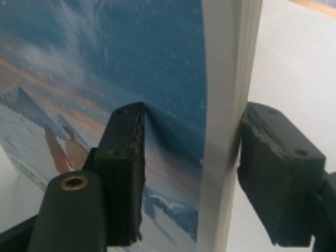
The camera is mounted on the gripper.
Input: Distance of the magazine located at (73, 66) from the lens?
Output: The magazine located at (73, 66) sits about 4.8 inches away.
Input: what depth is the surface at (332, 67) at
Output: 13.7 inches or so.
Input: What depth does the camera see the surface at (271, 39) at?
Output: Estimated at 15.6 inches.
